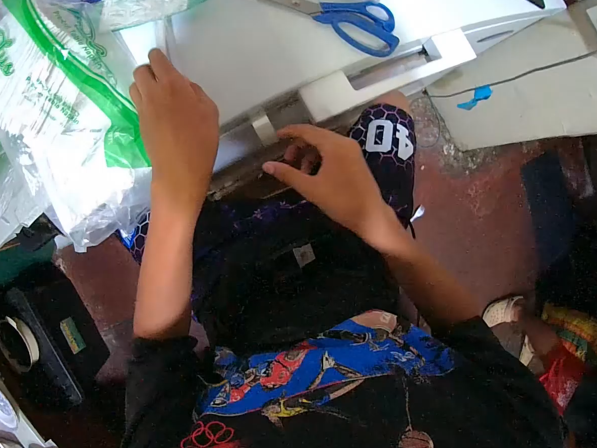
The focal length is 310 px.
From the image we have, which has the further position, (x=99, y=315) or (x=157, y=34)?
(x=99, y=315)

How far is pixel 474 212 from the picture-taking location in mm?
1203

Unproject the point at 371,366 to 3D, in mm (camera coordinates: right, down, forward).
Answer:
(67, 124, 248)

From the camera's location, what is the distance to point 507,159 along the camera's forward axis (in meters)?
1.166

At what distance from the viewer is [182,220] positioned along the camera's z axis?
0.860 ft

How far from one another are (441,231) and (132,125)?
122.2 cm

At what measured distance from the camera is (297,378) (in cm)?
26.7

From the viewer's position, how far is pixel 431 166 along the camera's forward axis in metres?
1.169

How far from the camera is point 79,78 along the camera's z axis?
0.752 feet

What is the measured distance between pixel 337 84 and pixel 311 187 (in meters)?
0.130

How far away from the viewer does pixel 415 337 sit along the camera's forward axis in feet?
0.915

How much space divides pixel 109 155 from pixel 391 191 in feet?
1.377

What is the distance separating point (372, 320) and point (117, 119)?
1.153 ft

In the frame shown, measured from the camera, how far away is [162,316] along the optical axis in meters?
0.293

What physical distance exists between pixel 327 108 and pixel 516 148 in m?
1.297

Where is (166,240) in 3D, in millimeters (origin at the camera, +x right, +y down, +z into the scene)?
(-120, 15, 265)

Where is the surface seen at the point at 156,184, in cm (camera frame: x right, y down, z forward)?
(-12.3, -3.6, 24.8)

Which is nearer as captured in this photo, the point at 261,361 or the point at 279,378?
the point at 279,378

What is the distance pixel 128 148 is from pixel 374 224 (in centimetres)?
26.5

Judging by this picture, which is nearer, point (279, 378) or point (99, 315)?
point (279, 378)

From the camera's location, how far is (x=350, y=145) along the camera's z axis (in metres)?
0.295
